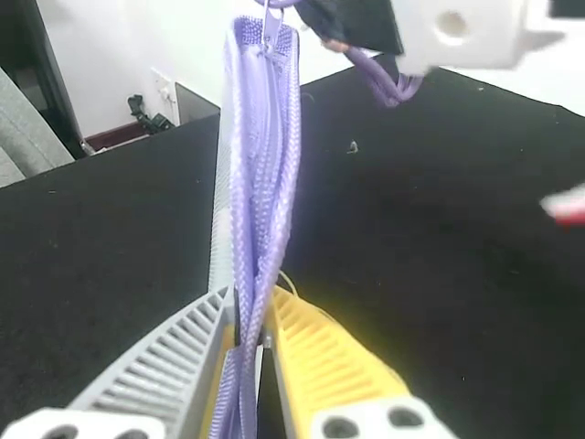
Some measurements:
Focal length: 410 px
> Camera distance of the point at column 186, row 259?
35.2 cm
> Need to know if the point at column 415, row 176 is further from the camera than the point at column 54, row 388. Yes or no?
yes
> how far away is the point at column 452, row 87 from the camera in this shot
56.3 cm
> Which is closer to where the photo was taken from, the point at column 95, row 168 or the point at column 277, row 195?
the point at column 277, row 195
> How far is the point at column 54, row 388 from the point at column 277, row 195?
24.4 cm
> Taking depth into account, what's the distance between the point at column 462, row 294 and the point at column 415, row 176?
14.5 cm
